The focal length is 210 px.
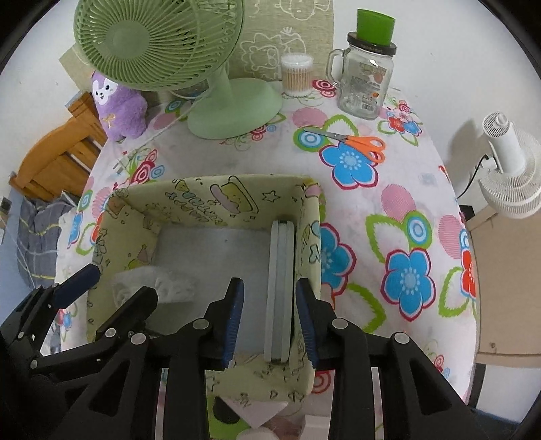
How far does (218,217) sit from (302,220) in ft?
0.29

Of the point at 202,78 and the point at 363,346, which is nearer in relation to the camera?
the point at 363,346

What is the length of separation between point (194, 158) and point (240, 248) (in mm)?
170

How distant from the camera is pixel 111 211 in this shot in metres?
0.16

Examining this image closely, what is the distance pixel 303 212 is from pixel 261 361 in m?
0.12

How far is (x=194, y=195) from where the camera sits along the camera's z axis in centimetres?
16.6

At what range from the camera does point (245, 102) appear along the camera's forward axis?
29.7 cm

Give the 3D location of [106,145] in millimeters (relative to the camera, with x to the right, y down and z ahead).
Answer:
(-403, -214, 365)

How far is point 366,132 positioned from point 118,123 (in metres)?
0.46

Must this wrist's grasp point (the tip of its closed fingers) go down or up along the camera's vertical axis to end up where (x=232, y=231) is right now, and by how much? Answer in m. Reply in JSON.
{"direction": "up", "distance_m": 0.037}

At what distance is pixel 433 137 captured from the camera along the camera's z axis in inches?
11.91

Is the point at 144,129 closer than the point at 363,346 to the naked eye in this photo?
No

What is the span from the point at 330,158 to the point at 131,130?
1.282ft

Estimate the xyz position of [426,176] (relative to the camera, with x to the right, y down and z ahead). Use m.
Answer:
(0.235, -0.083, 0.237)

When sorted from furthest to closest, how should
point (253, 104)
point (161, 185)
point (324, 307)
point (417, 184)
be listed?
point (253, 104)
point (417, 184)
point (161, 185)
point (324, 307)

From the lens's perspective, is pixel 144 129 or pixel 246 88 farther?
pixel 144 129

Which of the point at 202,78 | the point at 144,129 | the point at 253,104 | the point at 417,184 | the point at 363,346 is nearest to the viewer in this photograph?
the point at 363,346

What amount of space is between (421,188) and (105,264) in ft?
1.28

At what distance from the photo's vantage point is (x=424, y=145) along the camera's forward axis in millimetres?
256

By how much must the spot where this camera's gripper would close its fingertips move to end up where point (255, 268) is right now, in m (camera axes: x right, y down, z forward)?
(-0.015, 0.002, 0.087)

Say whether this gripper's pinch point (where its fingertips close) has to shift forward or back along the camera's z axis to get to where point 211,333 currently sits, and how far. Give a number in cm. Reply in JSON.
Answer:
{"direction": "back", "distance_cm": 5.6}

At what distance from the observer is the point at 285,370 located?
132 millimetres

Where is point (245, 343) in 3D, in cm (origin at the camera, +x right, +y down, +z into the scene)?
(-2.3, 11.3, 19.0)

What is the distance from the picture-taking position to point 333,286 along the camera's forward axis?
206 millimetres

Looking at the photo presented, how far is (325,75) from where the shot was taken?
12.96 inches

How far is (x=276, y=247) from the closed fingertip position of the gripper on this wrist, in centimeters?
5.2

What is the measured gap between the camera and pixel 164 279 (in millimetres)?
152
